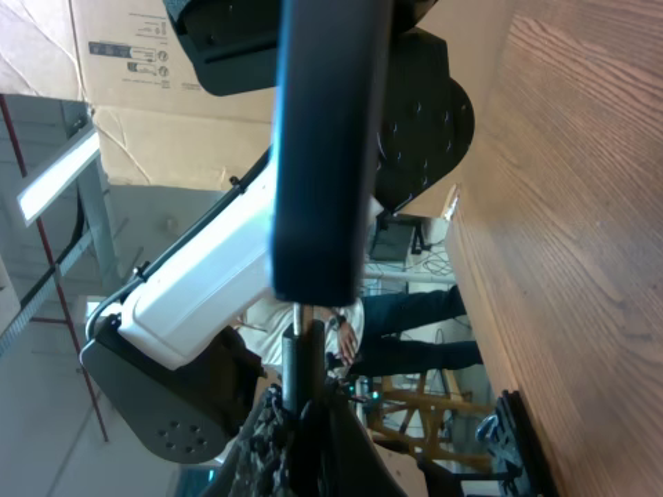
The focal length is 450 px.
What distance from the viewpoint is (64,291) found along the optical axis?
13.786 ft

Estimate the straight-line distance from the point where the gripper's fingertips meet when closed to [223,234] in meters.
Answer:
0.176

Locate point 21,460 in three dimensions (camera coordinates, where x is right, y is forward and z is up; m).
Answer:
(-2.738, 3.833, -1.872)

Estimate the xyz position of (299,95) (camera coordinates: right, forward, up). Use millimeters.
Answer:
(-3, 46, 16)

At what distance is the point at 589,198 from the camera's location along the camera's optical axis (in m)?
0.438

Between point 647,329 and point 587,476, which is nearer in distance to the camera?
point 647,329

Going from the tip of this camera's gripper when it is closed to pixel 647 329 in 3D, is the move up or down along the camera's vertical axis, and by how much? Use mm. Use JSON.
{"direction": "down", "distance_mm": 28}

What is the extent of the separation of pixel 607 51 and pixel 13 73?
2.850ft

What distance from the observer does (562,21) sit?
518 mm

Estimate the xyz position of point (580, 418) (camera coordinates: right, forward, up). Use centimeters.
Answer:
(22.8, 41.6, -15.6)

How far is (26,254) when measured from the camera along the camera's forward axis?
382.3 centimetres

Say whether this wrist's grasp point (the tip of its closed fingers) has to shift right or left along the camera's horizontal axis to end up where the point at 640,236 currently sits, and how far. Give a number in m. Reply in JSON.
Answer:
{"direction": "right", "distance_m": 0.254}

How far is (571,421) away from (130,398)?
0.390 metres

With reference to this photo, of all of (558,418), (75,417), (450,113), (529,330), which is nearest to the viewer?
(450,113)

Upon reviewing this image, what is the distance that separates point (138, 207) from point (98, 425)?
2.356 metres

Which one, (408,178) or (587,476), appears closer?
(408,178)

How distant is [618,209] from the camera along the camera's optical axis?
1.307 ft

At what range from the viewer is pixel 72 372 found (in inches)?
176.73

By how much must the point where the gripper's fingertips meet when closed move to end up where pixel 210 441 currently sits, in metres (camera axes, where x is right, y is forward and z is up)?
(-0.080, 0.210, -0.098)

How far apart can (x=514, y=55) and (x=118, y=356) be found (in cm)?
62.9

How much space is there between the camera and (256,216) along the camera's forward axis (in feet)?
0.819

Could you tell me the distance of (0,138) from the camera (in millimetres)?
3407

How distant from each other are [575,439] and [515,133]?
1.248 ft

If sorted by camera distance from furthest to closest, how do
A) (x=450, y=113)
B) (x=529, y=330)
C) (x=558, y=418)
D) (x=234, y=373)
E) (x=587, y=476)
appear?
(x=529, y=330) → (x=558, y=418) → (x=587, y=476) → (x=234, y=373) → (x=450, y=113)

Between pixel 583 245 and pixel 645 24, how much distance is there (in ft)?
0.649

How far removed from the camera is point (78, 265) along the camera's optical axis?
14.233ft

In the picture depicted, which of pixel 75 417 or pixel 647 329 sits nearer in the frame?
pixel 647 329
